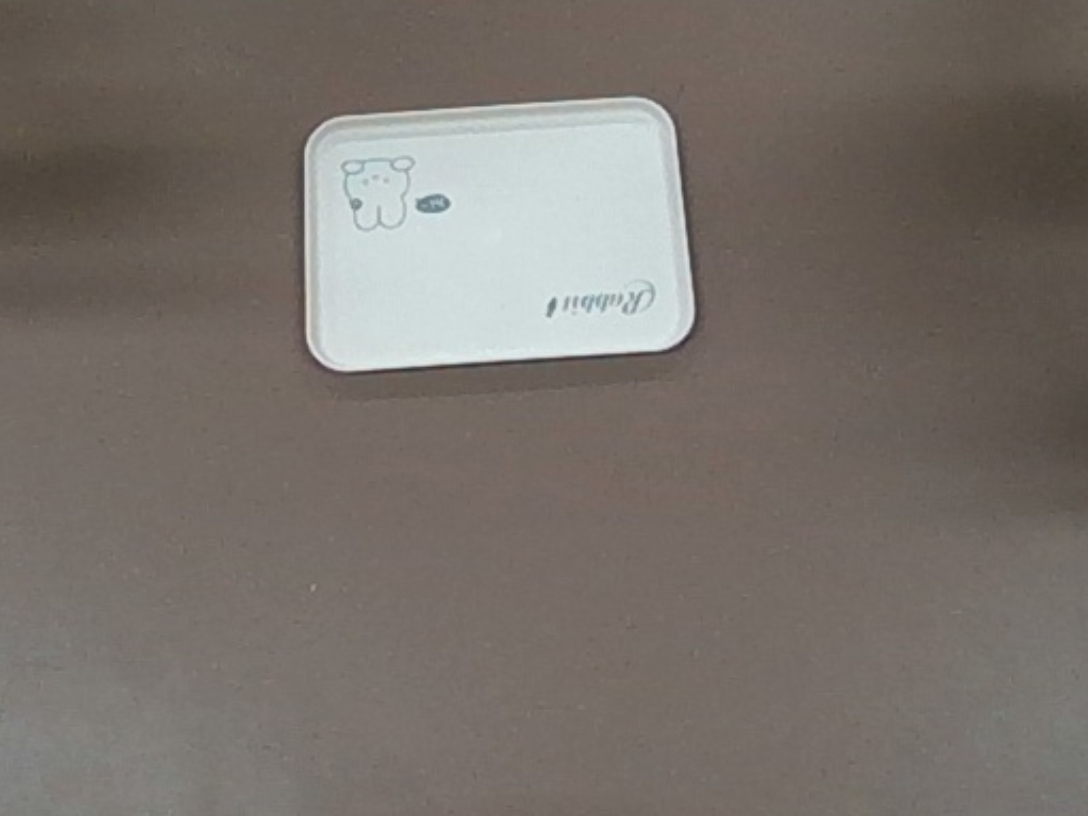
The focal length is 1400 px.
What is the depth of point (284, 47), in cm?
119.9
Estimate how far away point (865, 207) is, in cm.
114.0
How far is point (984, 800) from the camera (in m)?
0.982
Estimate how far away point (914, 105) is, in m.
1.172
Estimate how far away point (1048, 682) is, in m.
1.007
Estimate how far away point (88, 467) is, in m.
1.081
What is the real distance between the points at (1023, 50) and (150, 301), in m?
0.756
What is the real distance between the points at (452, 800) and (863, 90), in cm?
65.2
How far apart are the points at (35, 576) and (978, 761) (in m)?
0.699
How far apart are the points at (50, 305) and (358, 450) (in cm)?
28.0
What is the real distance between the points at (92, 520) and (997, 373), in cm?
70.4
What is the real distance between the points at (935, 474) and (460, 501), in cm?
36.1
